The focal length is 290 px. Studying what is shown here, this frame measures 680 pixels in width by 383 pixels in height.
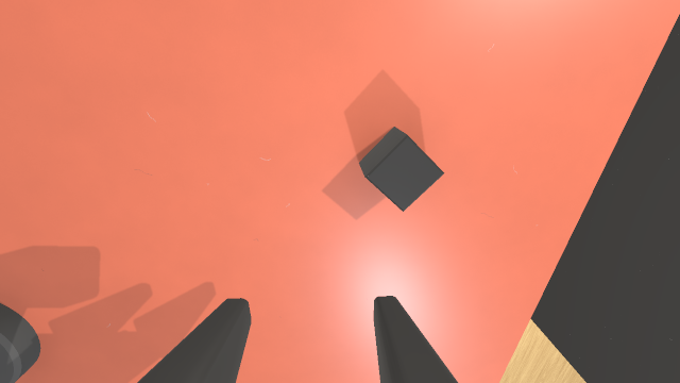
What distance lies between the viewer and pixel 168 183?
0.677ft

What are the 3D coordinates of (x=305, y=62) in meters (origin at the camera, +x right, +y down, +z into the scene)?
(-0.022, -0.081, 0.183)

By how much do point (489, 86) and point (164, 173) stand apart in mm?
231

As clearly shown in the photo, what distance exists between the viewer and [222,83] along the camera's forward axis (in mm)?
185

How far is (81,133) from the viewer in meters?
0.191

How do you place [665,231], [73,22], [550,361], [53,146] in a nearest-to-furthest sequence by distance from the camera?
[73,22], [53,146], [665,231], [550,361]

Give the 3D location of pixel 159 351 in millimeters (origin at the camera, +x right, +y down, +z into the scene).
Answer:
(-162, 144, 261)

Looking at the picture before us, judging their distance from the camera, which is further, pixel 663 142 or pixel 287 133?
pixel 663 142

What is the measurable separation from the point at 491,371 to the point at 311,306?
7.86 inches

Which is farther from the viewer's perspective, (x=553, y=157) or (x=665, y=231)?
(x=665, y=231)

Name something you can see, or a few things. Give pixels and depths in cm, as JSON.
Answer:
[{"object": "block", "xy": [400, 168], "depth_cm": 17.5}]

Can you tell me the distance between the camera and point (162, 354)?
0.262 metres

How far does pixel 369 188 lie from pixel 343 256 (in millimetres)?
61

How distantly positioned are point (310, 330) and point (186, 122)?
0.198 meters

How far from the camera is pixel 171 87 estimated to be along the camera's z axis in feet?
0.605

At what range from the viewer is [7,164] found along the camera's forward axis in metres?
0.196

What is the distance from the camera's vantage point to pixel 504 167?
0.216m

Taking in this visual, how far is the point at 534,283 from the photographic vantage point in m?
0.256
